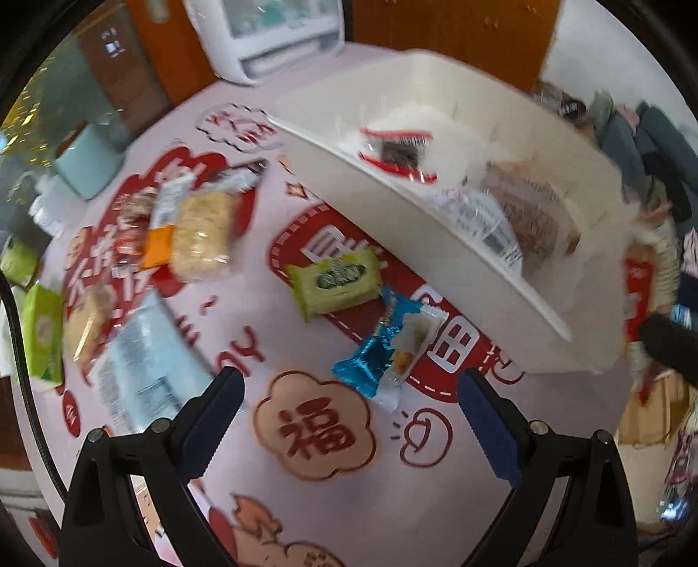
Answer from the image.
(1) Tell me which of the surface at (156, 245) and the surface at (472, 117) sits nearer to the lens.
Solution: the surface at (156, 245)
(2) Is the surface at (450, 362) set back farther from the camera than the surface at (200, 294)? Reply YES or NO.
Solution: NO
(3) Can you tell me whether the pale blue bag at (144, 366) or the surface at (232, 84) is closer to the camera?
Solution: the pale blue bag at (144, 366)
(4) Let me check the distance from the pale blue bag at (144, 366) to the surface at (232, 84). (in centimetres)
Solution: 54 centimeters
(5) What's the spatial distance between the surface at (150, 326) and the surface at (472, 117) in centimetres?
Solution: 43 centimeters
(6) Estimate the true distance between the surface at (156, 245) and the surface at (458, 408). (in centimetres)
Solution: 31 centimeters
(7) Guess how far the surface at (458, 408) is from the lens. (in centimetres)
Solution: 17 centimeters
